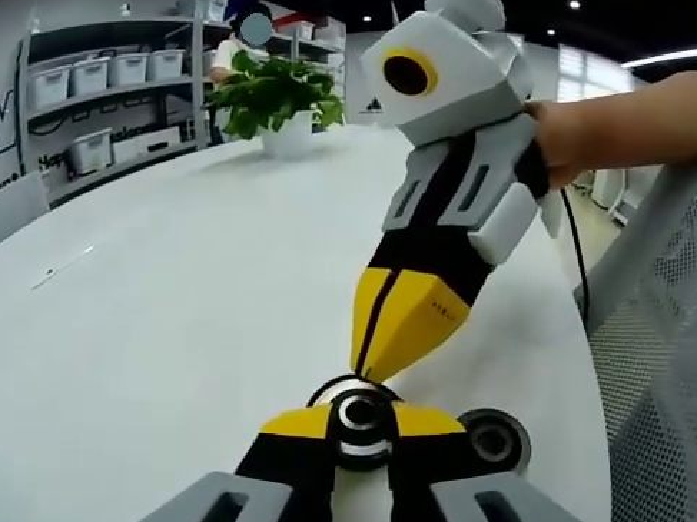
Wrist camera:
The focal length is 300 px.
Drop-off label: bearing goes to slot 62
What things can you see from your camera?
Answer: Grippers, round metal parts, a white table, a plant, shelves with bins, people
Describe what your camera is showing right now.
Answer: Two yellow-tipped grippers meet at a round metal part on a white table, with another round part beside it and a potted plant, a person and storage shelves in the background.
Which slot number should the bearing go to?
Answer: Slot 62
Checking: how far is the metal wheel seen at (362, 435) from my camera right now, in centimeters? Leave out the unit.
Answer: 11.4
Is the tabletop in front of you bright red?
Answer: No, it's white.
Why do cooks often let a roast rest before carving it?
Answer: Resting helps the meat hold on to its juices when it is cut.
